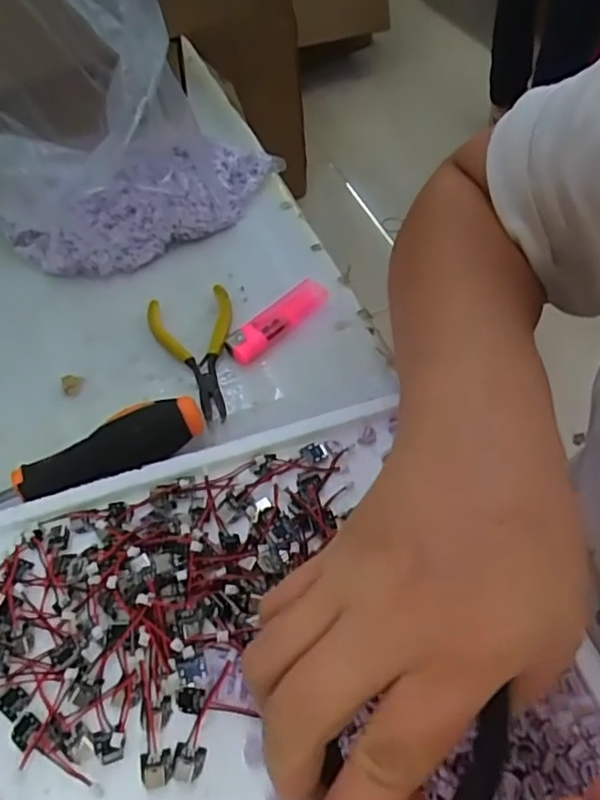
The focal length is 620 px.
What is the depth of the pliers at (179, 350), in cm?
39.3
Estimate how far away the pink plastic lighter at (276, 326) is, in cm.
40.7
